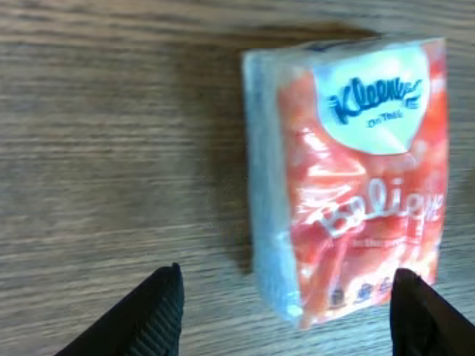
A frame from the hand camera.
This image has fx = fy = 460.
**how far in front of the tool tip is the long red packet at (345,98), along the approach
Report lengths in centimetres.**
~3.1 cm

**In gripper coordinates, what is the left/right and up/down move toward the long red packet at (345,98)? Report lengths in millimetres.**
14 mm to the right, then 30 mm up

